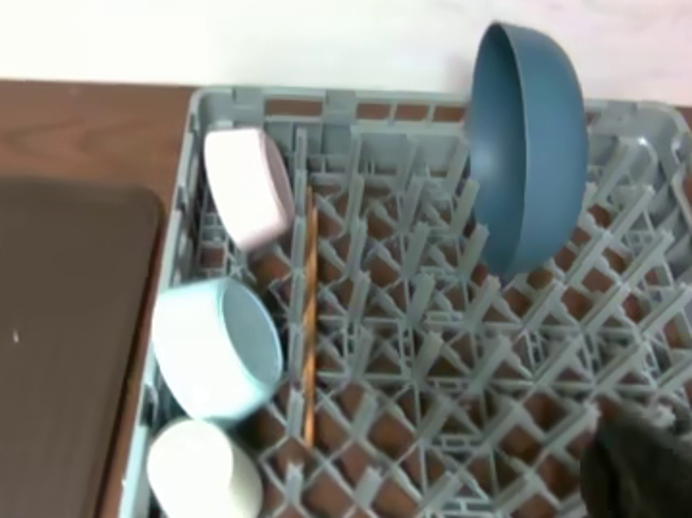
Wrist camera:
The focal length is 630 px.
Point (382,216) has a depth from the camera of 25.8 inches.
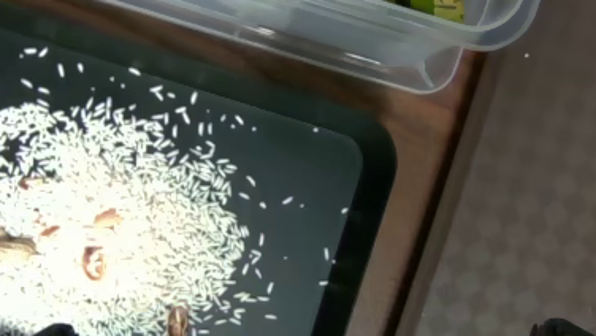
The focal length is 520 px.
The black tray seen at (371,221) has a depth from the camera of 10.8 inches.
